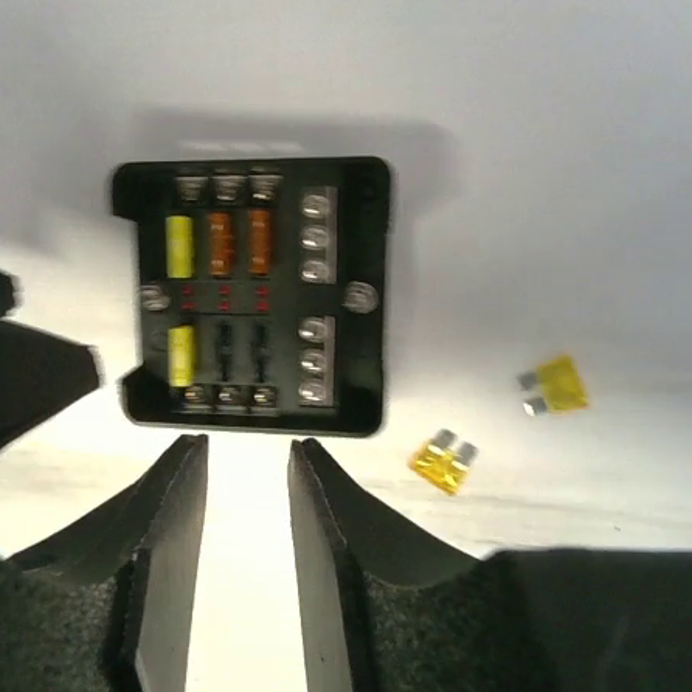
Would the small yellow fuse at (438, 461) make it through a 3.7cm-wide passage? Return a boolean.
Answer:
True
